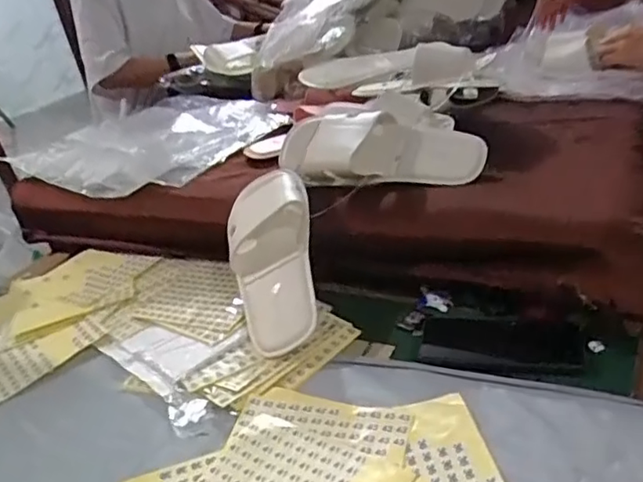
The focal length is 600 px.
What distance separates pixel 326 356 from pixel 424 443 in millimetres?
167

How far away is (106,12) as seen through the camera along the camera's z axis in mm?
1455

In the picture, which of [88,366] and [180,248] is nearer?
[88,366]

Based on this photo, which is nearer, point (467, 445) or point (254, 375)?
point (467, 445)

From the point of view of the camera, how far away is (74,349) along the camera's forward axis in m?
0.75

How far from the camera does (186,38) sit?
1.60m

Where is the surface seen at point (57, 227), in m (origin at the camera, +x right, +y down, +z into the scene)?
(-0.450, -0.022, 1.024)

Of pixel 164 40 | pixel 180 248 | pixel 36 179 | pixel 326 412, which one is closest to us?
pixel 326 412

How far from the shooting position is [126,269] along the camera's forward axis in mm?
913

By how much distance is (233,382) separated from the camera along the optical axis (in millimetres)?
635

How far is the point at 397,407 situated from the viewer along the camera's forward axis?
57.6cm

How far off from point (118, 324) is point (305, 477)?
371mm

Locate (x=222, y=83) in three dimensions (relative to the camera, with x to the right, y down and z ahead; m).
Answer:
(-0.214, -0.338, 1.299)

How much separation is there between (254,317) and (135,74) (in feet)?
3.23

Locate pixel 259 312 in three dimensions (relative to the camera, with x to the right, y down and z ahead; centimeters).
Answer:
(-7.3, 8.4, 70.5)

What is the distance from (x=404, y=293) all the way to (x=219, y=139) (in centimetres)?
44.9

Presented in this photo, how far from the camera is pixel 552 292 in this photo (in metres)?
0.64

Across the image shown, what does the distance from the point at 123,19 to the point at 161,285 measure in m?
0.91

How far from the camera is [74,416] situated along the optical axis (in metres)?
0.66

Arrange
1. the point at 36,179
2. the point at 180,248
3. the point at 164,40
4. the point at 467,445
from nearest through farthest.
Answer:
the point at 467,445 → the point at 180,248 → the point at 36,179 → the point at 164,40

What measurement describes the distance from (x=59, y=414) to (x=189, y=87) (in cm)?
86.9

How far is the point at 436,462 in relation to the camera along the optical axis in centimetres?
51.2

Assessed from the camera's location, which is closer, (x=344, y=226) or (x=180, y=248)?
(x=344, y=226)
